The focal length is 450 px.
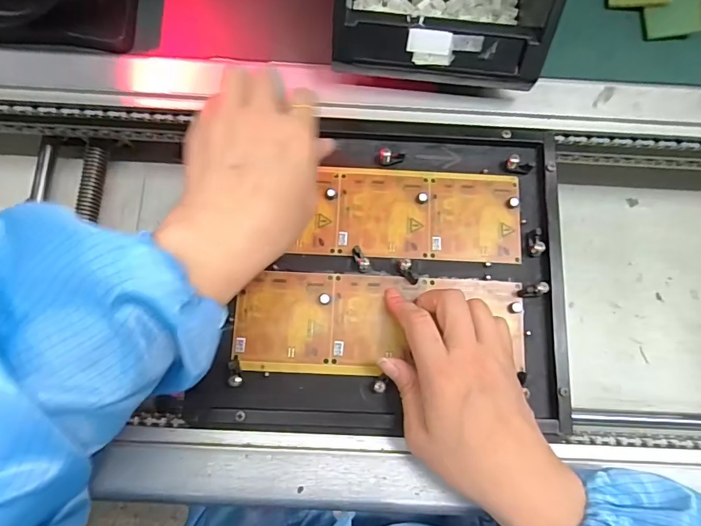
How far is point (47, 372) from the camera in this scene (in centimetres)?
20.5

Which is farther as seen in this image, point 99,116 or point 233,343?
point 99,116

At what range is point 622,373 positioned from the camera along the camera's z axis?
1.435 ft

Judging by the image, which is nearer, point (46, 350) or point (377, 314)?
point (46, 350)

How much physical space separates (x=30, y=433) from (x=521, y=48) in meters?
0.369

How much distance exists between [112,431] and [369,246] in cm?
20.4

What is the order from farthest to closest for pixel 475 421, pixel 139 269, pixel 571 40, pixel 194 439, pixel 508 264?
pixel 571 40, pixel 508 264, pixel 194 439, pixel 475 421, pixel 139 269

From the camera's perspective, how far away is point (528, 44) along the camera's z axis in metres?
0.315

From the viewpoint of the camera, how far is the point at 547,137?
1.158 ft

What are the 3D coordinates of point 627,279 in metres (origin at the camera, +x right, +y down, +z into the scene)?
(0.282, 0.017, 0.453)

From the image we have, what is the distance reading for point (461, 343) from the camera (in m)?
0.283

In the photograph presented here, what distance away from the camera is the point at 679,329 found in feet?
1.440

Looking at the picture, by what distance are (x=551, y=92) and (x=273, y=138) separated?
0.803 feet

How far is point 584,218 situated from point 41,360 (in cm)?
47.2

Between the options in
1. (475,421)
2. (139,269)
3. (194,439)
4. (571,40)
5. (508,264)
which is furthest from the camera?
(571,40)

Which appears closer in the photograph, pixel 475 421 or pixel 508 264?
pixel 475 421

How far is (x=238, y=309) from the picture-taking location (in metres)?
0.331

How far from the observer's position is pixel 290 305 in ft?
1.092

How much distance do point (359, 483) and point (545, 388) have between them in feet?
0.487

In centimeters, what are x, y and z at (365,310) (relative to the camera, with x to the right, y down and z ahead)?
(1.1, 3.6, 33.3)

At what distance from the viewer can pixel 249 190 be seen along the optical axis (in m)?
0.241

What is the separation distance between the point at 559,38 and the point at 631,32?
5.9 centimetres

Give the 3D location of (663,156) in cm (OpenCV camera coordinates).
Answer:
(27.1, -9.2, 38.6)
